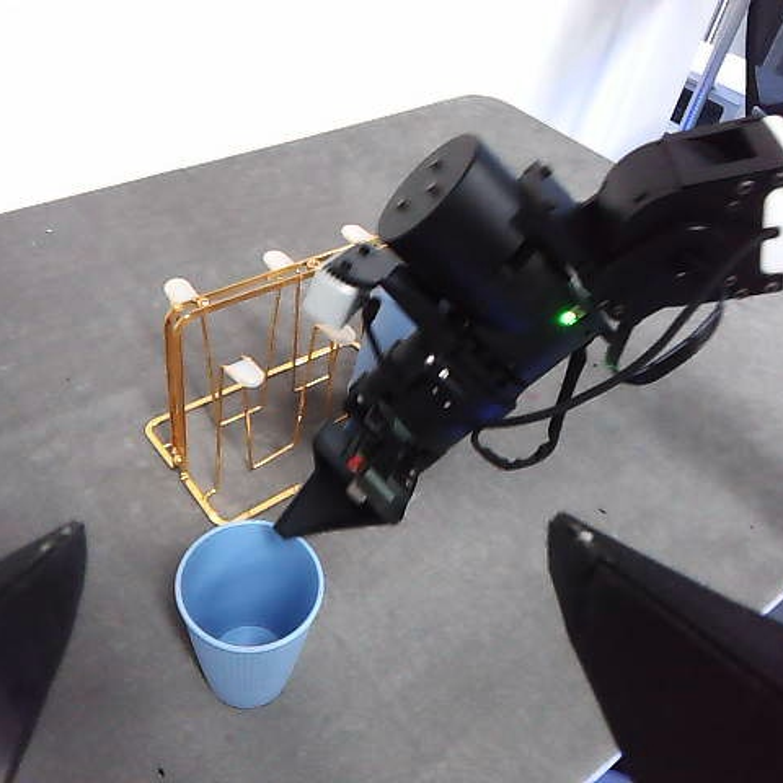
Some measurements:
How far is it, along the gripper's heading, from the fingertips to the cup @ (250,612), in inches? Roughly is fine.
About 12 inches, forward only.
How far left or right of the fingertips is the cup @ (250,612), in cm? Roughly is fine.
My estimate is 5 centimeters left.
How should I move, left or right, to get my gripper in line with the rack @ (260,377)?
I'd say left.
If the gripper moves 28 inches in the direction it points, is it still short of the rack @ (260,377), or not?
no
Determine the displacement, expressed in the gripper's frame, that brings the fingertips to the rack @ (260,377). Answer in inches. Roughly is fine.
Go 2 inches left, 4 inches down and 14 inches forward.
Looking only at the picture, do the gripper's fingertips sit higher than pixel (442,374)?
No.
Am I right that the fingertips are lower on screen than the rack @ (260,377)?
Yes.
